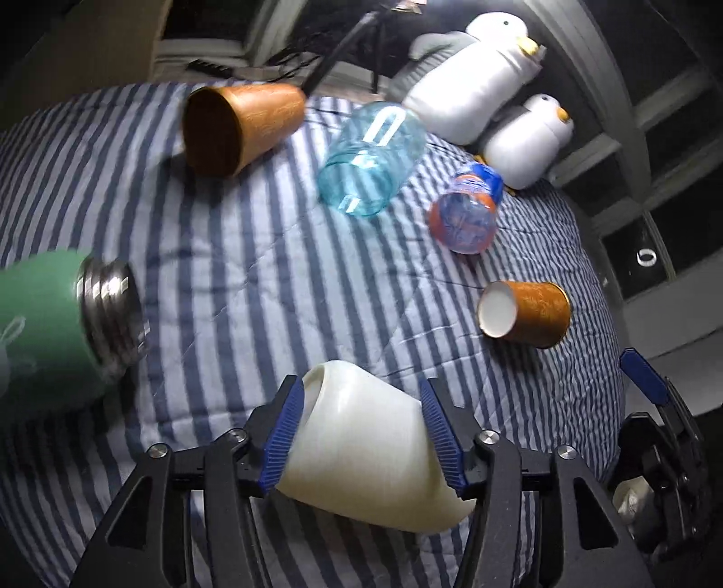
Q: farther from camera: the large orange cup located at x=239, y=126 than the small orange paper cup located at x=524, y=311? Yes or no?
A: no
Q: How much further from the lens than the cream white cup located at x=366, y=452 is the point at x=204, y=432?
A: 1.1 inches
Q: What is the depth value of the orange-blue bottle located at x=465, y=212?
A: 9.2 inches
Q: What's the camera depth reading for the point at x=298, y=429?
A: 3.9 inches
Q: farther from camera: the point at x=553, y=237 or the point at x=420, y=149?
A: the point at x=553, y=237
